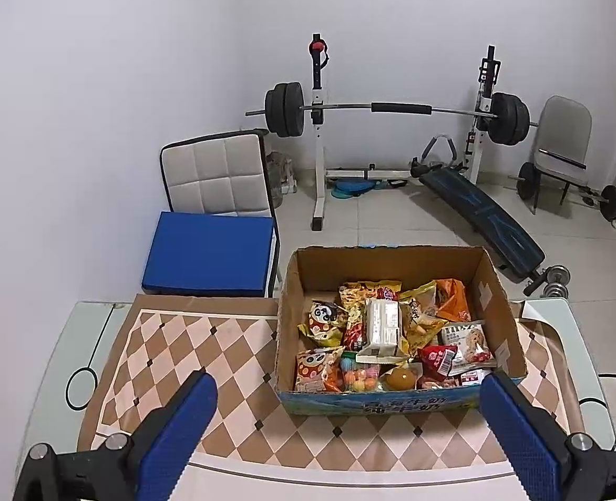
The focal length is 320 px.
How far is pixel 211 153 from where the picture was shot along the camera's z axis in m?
1.048

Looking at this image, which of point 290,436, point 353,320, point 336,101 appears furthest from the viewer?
point 336,101

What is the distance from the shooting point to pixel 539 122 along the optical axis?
1.625 m

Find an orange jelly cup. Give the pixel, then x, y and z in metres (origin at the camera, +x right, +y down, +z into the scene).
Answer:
[402,377], at (0.135, 0.184, 0.428)

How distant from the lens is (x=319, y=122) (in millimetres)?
1719

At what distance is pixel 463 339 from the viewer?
1.465ft

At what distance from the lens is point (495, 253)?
5.158 feet

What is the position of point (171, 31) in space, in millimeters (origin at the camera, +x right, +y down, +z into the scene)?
(-545, -835, 948)

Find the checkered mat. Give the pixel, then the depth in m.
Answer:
[218,342], 0.545 m

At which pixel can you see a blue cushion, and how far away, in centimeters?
(211,253), 102.5 centimeters

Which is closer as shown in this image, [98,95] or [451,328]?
[451,328]

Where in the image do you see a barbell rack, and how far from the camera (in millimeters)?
[381,109], 1569 millimeters

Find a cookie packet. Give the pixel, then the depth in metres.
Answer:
(468, 342), 0.438 metres

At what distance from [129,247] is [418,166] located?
1653 millimetres

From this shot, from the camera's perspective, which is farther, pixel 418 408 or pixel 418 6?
pixel 418 6

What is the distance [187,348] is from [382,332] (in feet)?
1.141

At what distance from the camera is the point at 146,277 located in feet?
3.196

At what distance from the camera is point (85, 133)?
66.3 cm

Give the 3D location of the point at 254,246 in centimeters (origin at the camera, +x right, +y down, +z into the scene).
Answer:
(-17.5, -1.5, 104.4)

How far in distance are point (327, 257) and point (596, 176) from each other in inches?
102.79

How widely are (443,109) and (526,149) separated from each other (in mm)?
850

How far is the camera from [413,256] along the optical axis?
1.697 feet

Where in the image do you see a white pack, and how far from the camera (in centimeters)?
(384, 329), 44.7 centimeters
